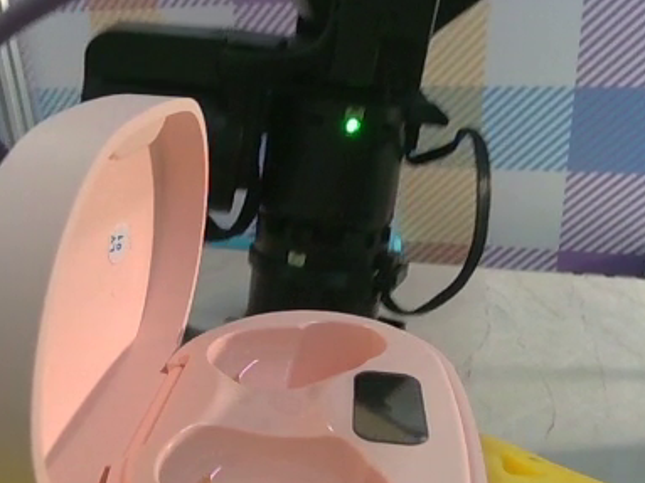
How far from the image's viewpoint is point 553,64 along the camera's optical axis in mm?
654

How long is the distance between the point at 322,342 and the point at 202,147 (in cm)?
3.3

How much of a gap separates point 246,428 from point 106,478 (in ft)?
0.052

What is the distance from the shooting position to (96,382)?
0.278 feet

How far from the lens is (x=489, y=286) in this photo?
0.626 m

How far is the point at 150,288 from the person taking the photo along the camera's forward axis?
0.328 ft

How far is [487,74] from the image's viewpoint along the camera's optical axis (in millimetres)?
672

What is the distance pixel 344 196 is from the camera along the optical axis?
25.0 cm

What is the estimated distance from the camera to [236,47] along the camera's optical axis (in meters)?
0.232

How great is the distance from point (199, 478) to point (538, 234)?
69.9cm

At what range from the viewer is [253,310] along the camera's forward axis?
0.905ft

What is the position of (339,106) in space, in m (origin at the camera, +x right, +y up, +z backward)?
(0.006, 0.049, -0.239)

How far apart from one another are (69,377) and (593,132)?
0.678 m

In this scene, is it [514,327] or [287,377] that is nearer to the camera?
[287,377]

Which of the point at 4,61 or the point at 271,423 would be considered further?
the point at 4,61

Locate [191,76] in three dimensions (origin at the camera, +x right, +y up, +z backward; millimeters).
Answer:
(-46, 58, -231)

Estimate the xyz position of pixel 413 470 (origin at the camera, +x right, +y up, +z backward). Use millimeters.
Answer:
(9, -23, -68)

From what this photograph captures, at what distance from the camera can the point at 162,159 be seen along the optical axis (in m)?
0.092

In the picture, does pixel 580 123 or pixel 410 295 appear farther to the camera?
pixel 580 123

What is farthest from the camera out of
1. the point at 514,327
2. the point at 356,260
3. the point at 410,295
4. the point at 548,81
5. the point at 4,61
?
the point at 4,61

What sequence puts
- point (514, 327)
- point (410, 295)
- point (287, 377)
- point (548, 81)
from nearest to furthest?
point (287, 377)
point (514, 327)
point (410, 295)
point (548, 81)

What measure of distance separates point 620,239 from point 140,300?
0.696m

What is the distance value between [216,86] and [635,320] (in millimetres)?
462
